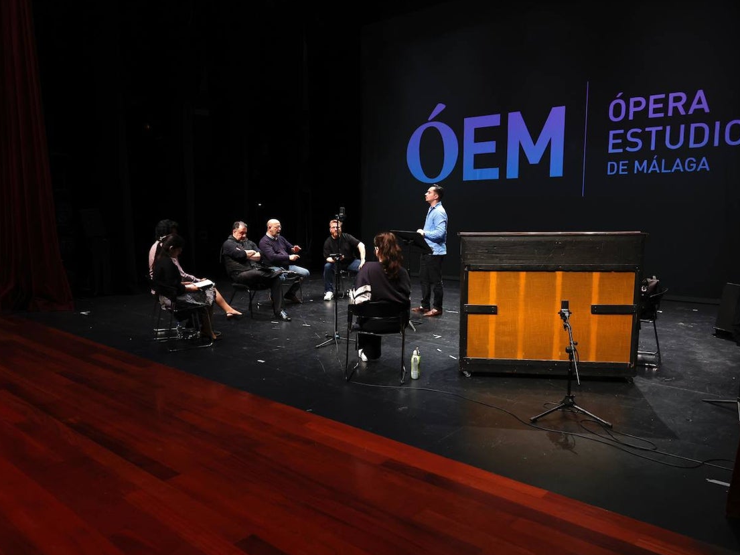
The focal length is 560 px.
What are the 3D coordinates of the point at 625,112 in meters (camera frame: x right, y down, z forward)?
(3.73, -2.40, 8.17)

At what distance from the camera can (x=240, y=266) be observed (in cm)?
693

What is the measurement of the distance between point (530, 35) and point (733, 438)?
24.0ft

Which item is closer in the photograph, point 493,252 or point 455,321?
point 493,252

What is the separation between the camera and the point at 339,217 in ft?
22.0

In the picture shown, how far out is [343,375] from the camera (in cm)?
454

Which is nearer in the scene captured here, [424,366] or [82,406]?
[82,406]

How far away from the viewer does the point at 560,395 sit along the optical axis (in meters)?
4.10

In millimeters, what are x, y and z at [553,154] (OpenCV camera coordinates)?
(2898, -1936, 8828)

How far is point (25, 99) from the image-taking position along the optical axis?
719 centimetres

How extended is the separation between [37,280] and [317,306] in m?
3.79

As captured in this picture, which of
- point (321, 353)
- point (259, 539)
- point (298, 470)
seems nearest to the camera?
point (259, 539)

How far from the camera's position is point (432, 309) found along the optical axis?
740cm

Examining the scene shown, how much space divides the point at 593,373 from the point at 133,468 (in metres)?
3.32

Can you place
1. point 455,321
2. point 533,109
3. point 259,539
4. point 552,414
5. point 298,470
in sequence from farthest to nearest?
point 533,109 → point 455,321 → point 552,414 → point 298,470 → point 259,539

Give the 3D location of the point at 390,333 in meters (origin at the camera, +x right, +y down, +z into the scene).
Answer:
(0.17, 0.45, 4.48)

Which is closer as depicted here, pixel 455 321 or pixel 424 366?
pixel 424 366

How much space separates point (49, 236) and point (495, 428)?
22.1 feet

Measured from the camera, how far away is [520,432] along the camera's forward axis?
3.40m

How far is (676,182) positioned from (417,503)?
7136 mm

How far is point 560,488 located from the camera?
8.96 feet

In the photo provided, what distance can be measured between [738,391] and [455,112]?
22.5 feet

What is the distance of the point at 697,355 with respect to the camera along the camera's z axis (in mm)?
5211
